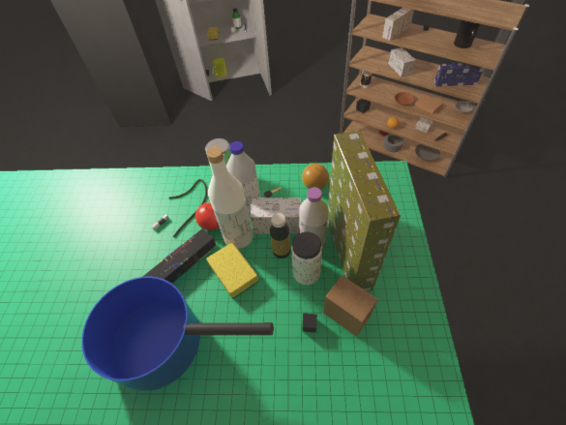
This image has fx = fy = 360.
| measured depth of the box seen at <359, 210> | 62.3 centimetres |
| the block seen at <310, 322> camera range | 75.3 centimetres |
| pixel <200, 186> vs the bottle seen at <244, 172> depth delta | 19.8 centimetres |
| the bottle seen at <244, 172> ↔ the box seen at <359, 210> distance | 31.9 centimetres |
